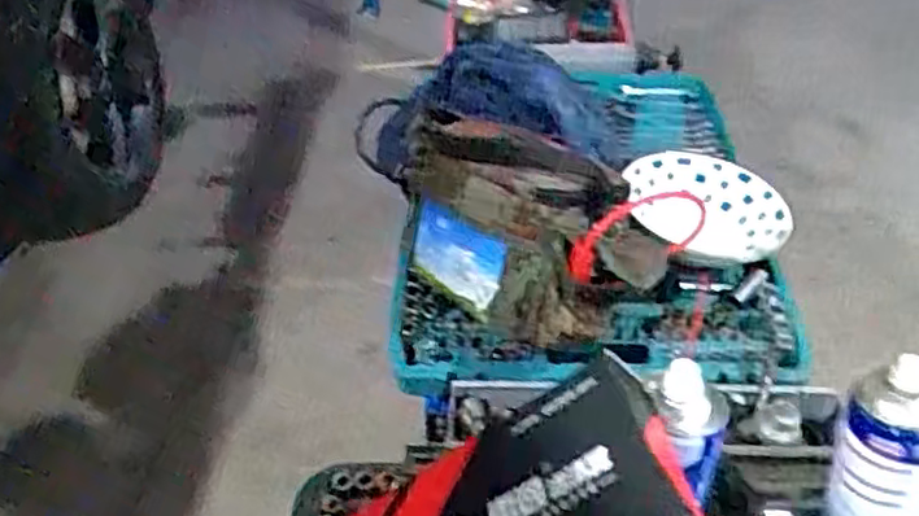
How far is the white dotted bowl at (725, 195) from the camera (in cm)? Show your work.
Edges: (623, 170), (785, 243)
Physical size ≈ 22.4 cm
Apparent size = √((785 - 623)² + (243 - 170)²) = 178 px
Focal length ≈ 850 px
Distance from the camera = focal length · physical size / apparent size = 850 · 22.4 / 178 = 107.0 cm
